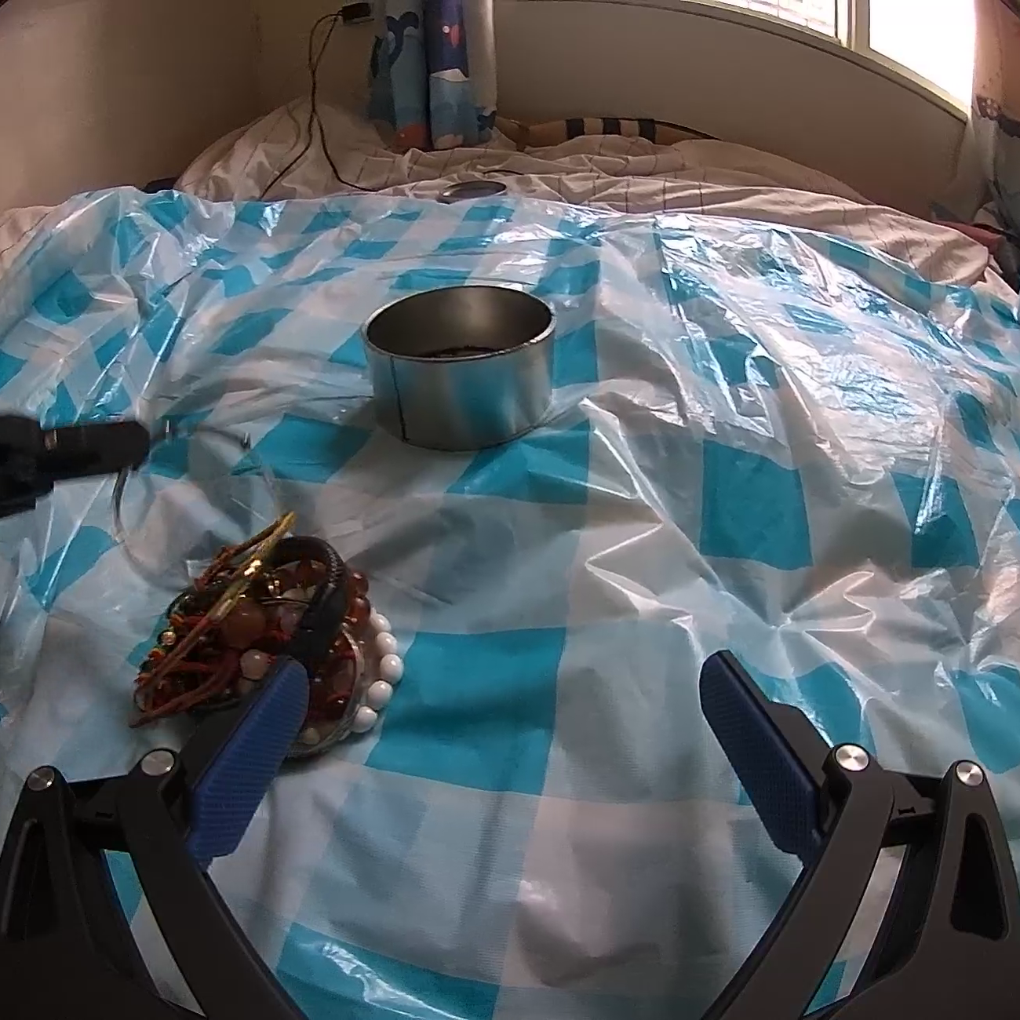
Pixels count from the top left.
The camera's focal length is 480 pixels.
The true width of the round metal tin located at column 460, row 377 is 3.5 inches.
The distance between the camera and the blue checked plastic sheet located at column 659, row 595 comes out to 6.1 inches.
